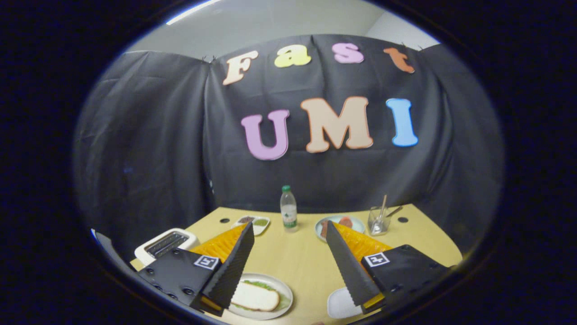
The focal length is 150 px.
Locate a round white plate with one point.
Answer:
(286, 291)

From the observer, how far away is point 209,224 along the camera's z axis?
2.078 feet

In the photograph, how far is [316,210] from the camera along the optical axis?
0.864m

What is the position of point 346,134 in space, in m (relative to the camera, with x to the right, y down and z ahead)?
(0.294, -0.215, 0.753)

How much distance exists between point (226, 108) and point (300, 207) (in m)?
0.914

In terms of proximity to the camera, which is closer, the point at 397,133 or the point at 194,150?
the point at 397,133

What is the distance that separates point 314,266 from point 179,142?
1028mm

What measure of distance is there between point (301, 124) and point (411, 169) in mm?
715

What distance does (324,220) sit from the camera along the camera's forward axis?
0.630 metres

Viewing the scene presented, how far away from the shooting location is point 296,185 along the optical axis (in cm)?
86.5

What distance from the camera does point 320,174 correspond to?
822 mm

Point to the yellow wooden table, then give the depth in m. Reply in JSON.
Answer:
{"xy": [297, 266], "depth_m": 0.369}

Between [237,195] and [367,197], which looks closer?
[367,197]

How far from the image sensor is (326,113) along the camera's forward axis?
75.4 cm

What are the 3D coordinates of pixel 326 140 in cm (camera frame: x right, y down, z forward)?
(18.6, -17.5, 78.1)

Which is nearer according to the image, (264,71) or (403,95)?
(403,95)

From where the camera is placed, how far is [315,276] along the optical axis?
1.030 feet

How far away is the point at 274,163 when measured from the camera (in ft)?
2.857

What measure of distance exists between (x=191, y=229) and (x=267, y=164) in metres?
0.617
